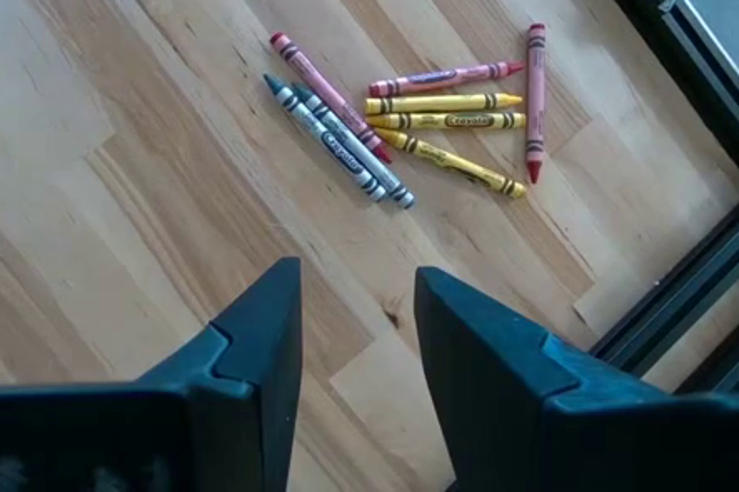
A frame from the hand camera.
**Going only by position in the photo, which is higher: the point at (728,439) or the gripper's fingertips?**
the gripper's fingertips

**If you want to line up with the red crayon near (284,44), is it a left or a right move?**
left

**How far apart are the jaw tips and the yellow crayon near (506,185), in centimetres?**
21.5 cm

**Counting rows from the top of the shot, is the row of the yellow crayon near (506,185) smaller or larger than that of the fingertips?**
smaller

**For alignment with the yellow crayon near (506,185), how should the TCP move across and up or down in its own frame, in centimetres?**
9.2 cm right, 4.7 cm down

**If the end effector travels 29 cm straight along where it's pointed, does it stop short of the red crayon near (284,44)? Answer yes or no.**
no

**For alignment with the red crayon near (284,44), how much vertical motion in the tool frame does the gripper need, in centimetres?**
2.9 cm up

